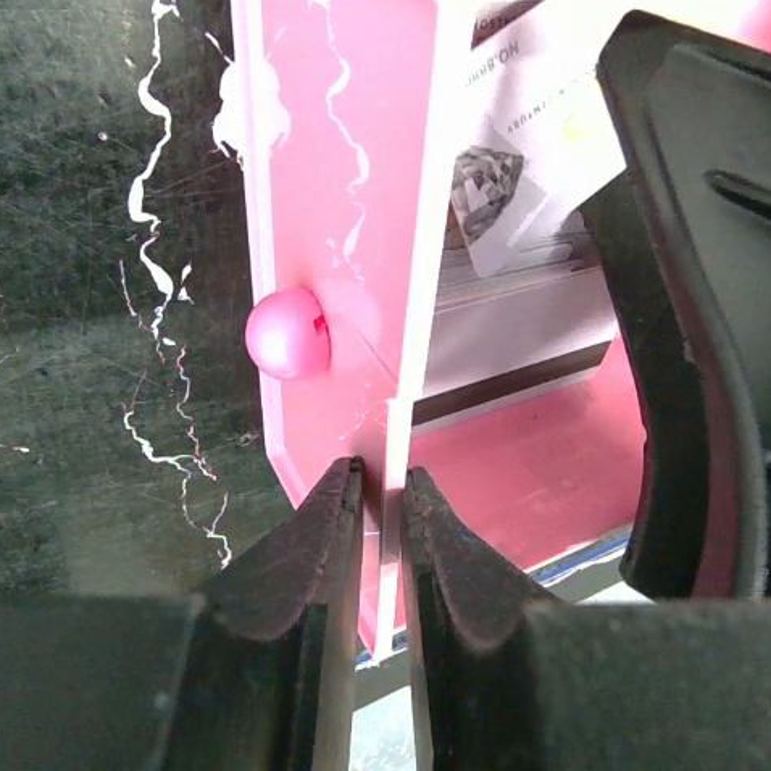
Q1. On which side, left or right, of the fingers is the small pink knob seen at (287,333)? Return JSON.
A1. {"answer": "left"}

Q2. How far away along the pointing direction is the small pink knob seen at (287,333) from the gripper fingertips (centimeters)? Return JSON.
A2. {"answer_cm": 1.0}

